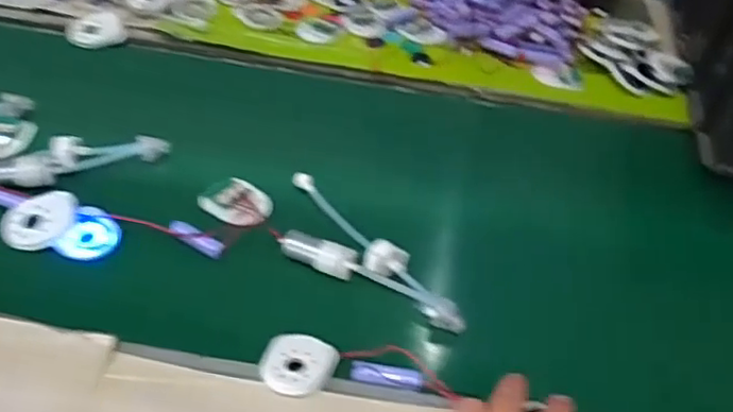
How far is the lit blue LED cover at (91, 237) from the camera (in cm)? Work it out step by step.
Endpoints: (102, 209), (68, 258)
True span ≈ 5.1 cm
Apparent span = √((102 - 68)² + (258 - 209)²) = 60 px
Focal length ≈ 680 px
Distance = focal length × true span / apparent span = 680 × 5.1 / 60 = 57.8 cm
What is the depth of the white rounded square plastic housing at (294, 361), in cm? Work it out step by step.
Endpoints: (259, 361), (339, 361)
True span ≈ 5.8 cm
Apparent span = 339 - 259 = 80 px
Distance = focal length × true span / apparent span = 680 × 5.8 / 80 = 49.3 cm
